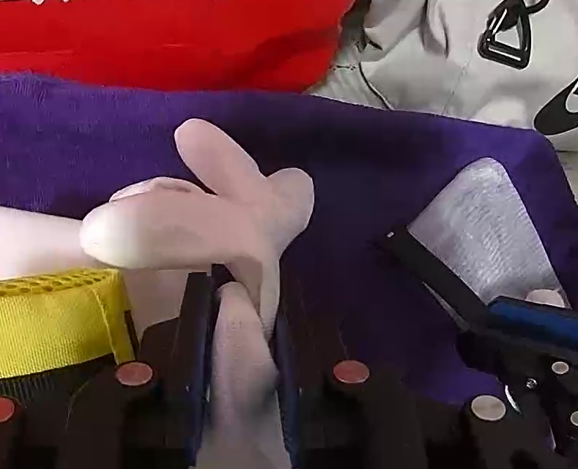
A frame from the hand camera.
Operator: Range to the point at column 245, row 230?
Robot: 13.5 cm.
Operator: How far is the point at column 47, row 467 away from the point at column 34, row 249?
Robot: 7.9 cm.
Operator: Which of these is closer to the viewer: the point at column 403, row 236 or the point at column 97, row 192?
Robot: The point at column 97, row 192.
Operator: what is distance of the point at column 47, row 467 to the camera
Robot: 6.7 cm.
Operator: Depth difference? the point at column 148, row 133 vs. the point at column 76, row 254.
Robot: 4.5 cm.
Operator: The point at column 245, row 230 from the point at column 148, row 133, distance?
Robot: 7.2 cm.
Operator: How far from the camera would you say the point at column 34, row 249 is?
Robot: 12.6 cm.
